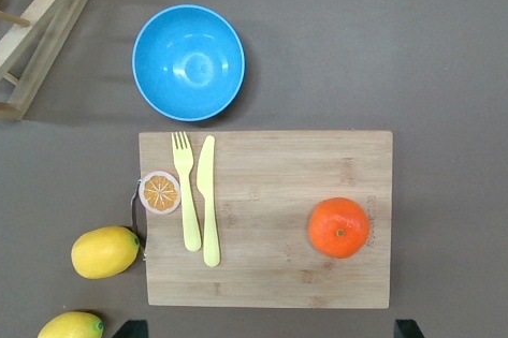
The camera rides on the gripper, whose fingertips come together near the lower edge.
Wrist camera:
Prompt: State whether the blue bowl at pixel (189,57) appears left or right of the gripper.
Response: left

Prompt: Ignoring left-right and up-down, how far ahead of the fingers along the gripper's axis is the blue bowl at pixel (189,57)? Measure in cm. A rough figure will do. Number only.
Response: 38

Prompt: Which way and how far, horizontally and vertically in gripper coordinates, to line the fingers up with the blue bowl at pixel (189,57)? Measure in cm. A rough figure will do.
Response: left 13, then up 17

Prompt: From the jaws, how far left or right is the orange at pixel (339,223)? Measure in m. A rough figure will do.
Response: right 0.06

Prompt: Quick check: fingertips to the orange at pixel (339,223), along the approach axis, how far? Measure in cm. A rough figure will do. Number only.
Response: 32

